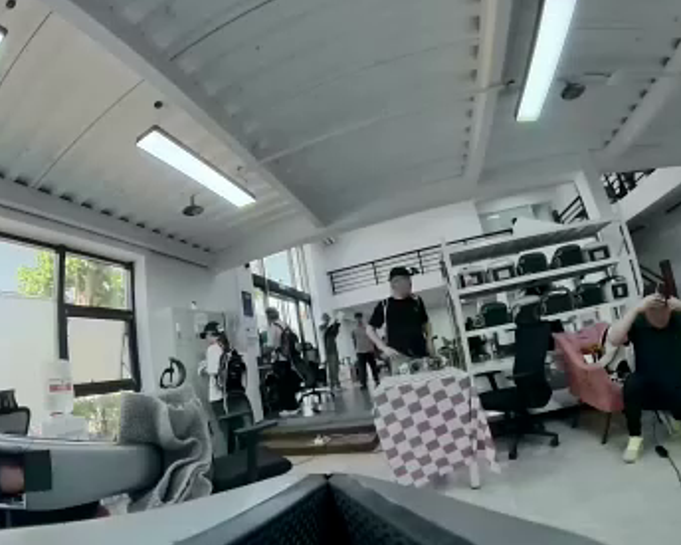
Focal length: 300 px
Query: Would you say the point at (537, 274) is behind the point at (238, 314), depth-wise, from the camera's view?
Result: no
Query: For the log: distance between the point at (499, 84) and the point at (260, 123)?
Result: 1.83 metres
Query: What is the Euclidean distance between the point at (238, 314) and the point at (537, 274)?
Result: 4.09 metres
